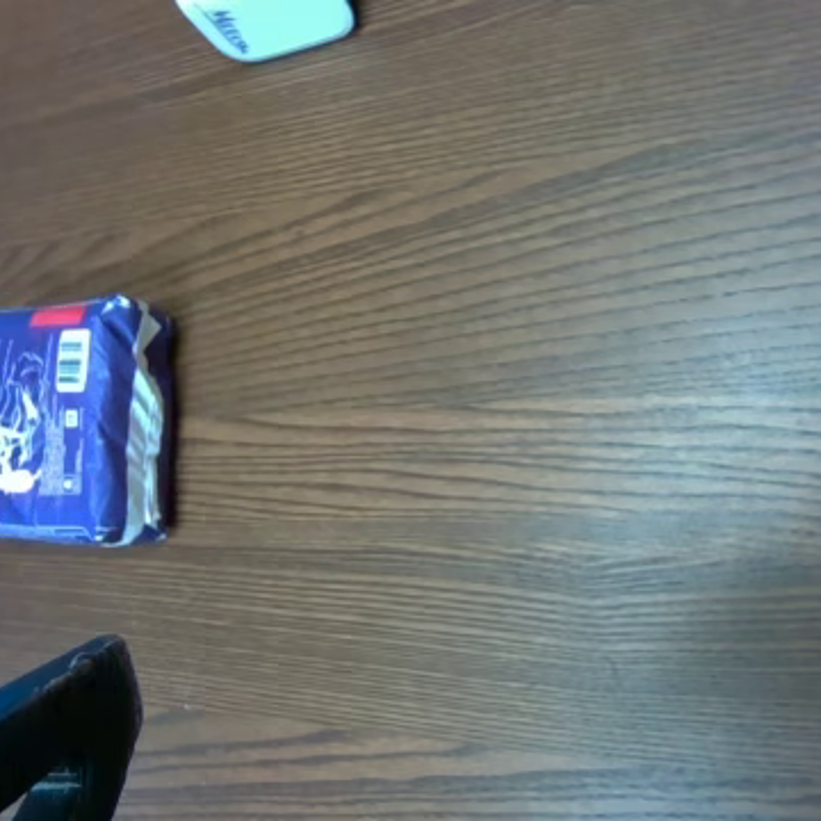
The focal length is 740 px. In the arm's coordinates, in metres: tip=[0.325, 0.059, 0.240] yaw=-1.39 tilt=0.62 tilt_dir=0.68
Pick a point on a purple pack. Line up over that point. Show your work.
Purple pack: at (58, 436)
Spot straight below the gripper: (672, 541)
Error right in the picture ≈ -0.311 m
Error up in the picture ≈ 0.048 m
Picture right, in the arm's axes = (cos(yaw), sin(yaw)) = (cos(-1.39), sin(-1.39)) = (0.180, -0.984)
Picture up, in the arm's axes = (-sin(yaw), cos(yaw)) = (0.984, 0.180)
Move = error right × picture right + error up × picture up = -0.311 × (0.180, -0.984) + 0.048 × (0.984, 0.180) = (-0.009, 0.315) m
Goal = tip + move = (0.325, 0.059) + (-0.009, 0.315) = (0.316, 0.374) m
Length of the move = √((-0.009)² + 0.315²) = 0.315 m
Lined up before moving (within 0.02 m)? 0.315 ≥ 0.02, so no
